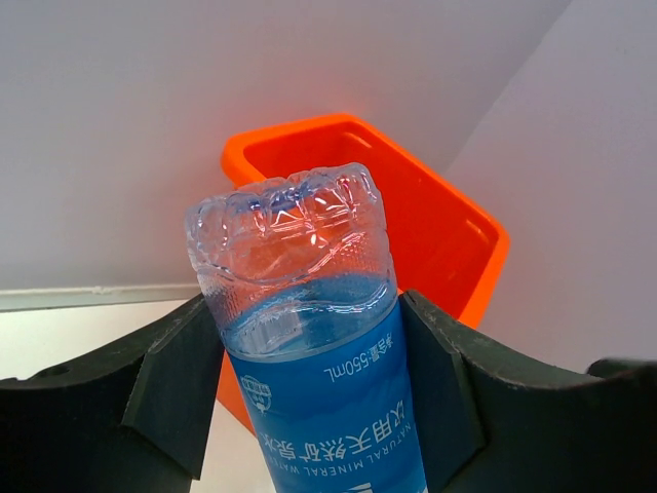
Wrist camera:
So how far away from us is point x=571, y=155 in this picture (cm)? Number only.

60

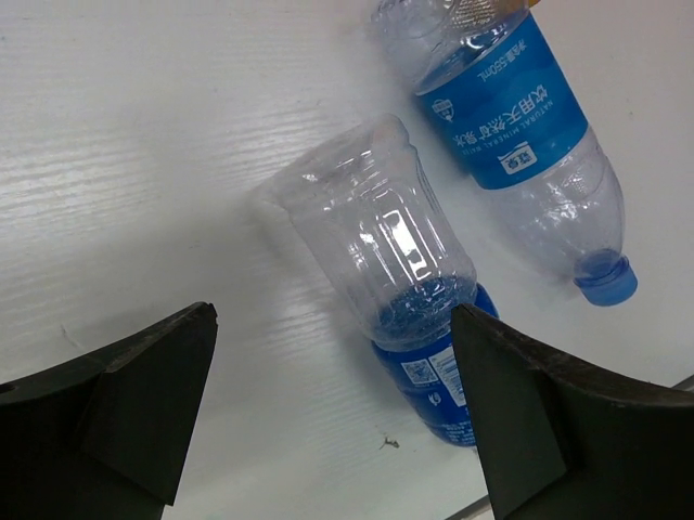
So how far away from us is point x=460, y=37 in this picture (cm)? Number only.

18

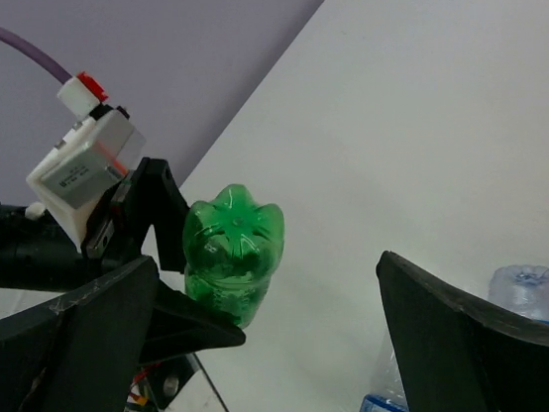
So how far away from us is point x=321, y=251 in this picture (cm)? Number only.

51

